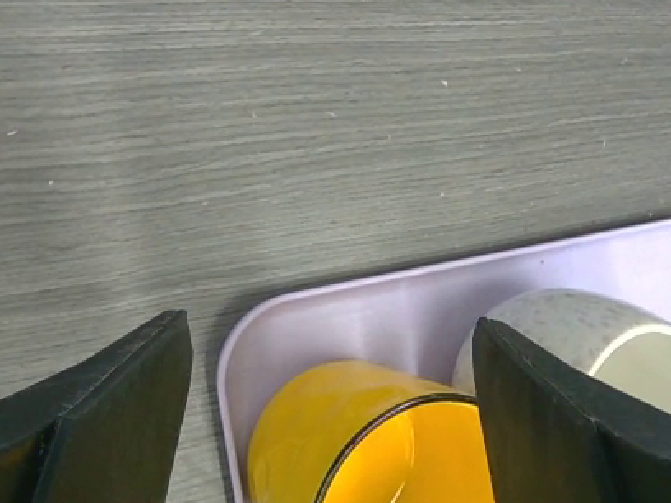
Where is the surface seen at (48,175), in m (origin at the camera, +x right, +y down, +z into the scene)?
(-0.107, -0.029, 0.240)

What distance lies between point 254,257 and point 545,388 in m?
0.19

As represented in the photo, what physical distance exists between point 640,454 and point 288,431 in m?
0.17

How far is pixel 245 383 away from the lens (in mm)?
266

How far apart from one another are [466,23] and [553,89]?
59 mm

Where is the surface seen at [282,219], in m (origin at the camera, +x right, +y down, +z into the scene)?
(-0.023, -0.014, 0.275)

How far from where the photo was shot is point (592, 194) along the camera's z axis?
1.120 ft

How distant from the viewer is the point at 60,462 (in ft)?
0.26

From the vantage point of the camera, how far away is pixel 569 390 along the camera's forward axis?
3.84 inches

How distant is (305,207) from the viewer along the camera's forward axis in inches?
10.99

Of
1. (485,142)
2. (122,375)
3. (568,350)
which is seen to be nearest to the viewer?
(122,375)

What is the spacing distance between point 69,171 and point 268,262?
0.280 ft

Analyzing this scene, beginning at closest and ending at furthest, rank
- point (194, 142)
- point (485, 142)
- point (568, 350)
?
point (568, 350)
point (194, 142)
point (485, 142)

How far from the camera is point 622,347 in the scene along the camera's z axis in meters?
0.26

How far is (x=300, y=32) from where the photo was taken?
0.28 meters

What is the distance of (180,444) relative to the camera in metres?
0.26

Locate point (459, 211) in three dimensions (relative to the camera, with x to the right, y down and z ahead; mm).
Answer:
(60, -19, 309)

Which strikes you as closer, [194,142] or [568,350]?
[568,350]

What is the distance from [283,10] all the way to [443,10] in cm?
8.0

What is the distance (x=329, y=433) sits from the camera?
0.671 feet

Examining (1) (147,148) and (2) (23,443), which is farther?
(1) (147,148)

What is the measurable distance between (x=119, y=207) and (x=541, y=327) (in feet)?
0.56

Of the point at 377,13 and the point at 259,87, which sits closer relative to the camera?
the point at 259,87
